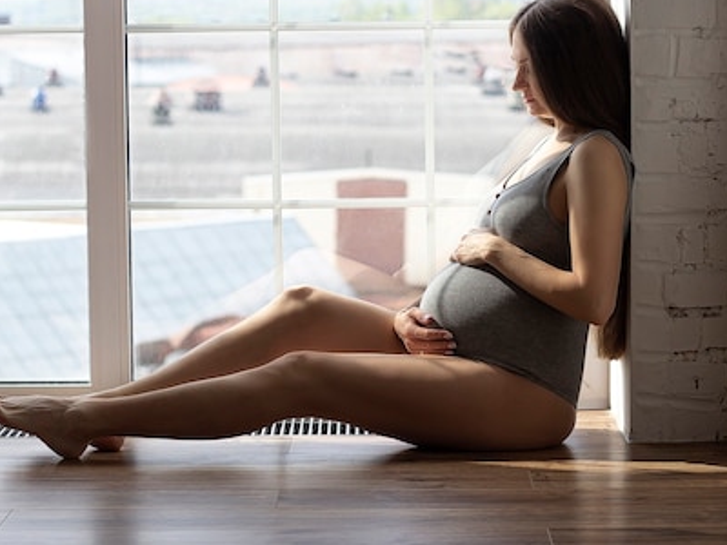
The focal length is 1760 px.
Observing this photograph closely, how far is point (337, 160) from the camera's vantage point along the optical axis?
427 cm

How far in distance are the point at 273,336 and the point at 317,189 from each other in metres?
0.51

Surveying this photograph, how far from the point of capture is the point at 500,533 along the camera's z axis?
10.2ft

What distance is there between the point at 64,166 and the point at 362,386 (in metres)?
1.09

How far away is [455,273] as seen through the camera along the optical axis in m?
3.84

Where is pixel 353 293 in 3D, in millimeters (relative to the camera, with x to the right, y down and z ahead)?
(-24, 51, 4316)

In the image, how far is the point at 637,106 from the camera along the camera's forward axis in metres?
3.82

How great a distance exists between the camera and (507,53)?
4.25 m

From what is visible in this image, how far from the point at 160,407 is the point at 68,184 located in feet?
2.82

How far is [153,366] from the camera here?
4.35m

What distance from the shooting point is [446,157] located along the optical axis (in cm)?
426

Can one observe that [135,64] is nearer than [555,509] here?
No

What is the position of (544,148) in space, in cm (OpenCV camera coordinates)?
(40, -28, 391)

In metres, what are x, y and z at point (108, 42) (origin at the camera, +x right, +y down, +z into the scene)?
(-0.61, -0.55, 4.20)

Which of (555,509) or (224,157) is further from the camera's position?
(224,157)

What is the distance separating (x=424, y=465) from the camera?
12.0 feet

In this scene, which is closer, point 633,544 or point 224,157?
point 633,544

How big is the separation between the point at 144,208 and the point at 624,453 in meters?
1.31

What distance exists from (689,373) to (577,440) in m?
0.29

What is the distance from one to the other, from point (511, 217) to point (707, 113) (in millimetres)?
487

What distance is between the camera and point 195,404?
3.66 meters
